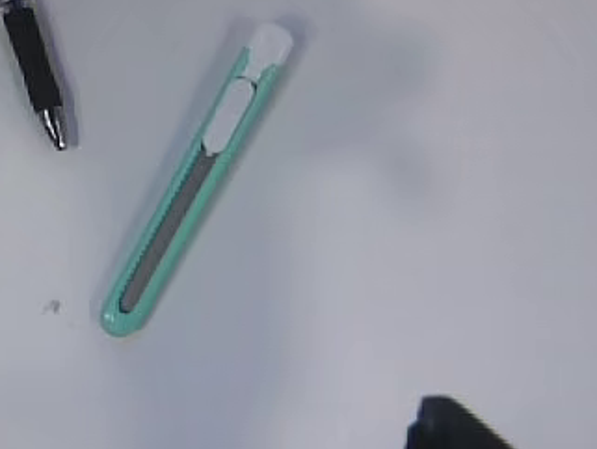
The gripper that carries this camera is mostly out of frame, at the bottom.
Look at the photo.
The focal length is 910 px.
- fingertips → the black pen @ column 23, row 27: 9.8 inches
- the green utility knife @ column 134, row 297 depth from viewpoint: 13.4 inches
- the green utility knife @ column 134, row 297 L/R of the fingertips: left
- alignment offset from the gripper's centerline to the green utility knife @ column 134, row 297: 0.5 inches to the left, then 3.5 inches down
